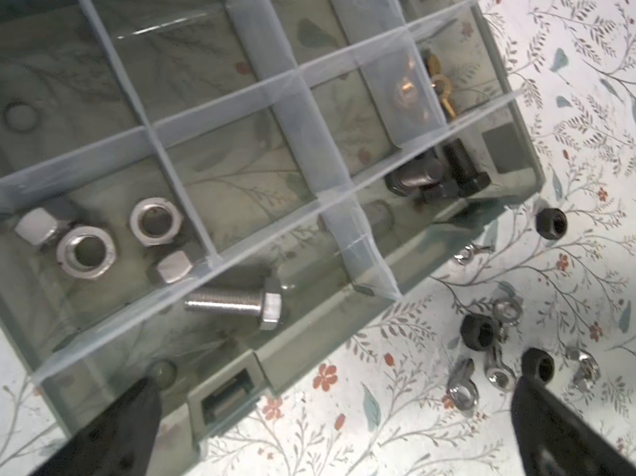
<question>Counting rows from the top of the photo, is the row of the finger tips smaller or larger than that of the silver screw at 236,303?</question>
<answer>Larger</answer>
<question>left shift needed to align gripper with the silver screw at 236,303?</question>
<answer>Yes</answer>
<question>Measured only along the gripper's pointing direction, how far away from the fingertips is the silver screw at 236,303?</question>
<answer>3.3 inches</answer>
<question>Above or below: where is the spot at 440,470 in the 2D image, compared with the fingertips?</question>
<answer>Below</answer>
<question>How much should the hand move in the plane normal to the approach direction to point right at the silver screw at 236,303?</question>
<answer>Left: 2.1 inches, down: 1.8 inches</answer>
